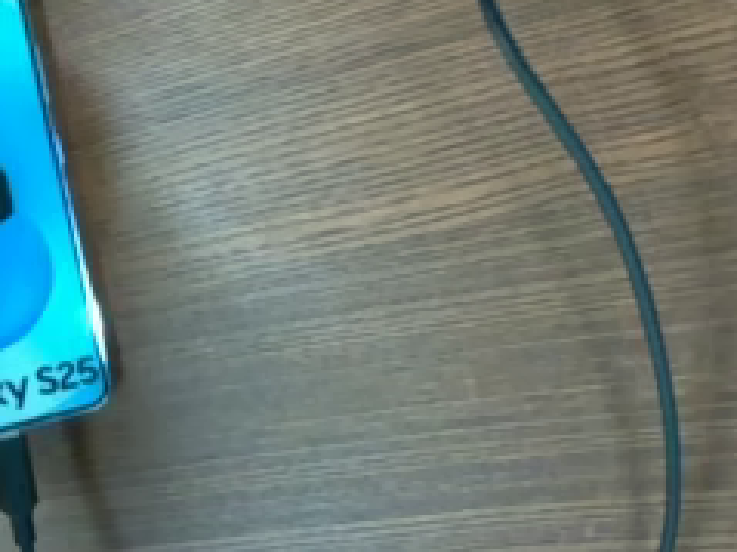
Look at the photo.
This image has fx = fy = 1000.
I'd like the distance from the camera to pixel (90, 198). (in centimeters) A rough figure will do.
It's roughly 32cm from the lens.
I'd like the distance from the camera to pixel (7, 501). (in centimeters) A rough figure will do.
It's roughly 33cm from the lens.
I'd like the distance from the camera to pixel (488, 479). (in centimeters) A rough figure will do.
It's roughly 30cm from the lens.
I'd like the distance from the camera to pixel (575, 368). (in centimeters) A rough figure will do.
It's roughly 29cm from the lens.
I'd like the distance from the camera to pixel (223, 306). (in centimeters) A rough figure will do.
It's roughly 31cm from the lens.
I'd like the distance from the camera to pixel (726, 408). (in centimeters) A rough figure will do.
It's roughly 27cm from the lens.
